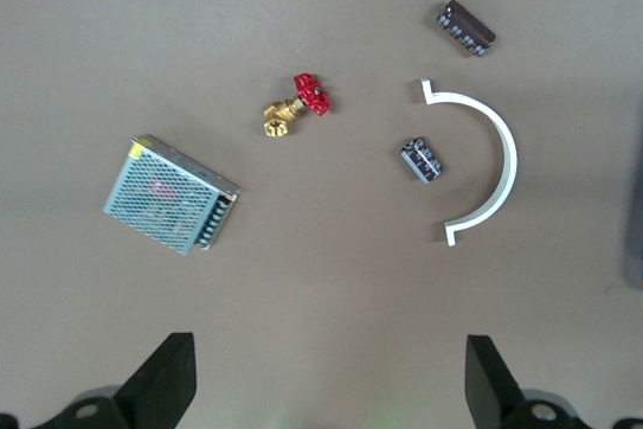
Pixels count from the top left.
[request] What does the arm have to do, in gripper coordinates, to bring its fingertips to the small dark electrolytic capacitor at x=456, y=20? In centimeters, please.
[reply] 11.1 centimeters to the right / 20.6 centimeters up / 33.1 centimeters forward
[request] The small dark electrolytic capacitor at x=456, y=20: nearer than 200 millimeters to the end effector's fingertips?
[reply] no
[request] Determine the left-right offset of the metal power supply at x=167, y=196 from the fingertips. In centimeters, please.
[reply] 21.6 centimeters to the left
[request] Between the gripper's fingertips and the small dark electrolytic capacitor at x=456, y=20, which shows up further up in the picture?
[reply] the small dark electrolytic capacitor at x=456, y=20
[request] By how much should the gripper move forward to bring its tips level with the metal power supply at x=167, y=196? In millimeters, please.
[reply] 378 millimeters
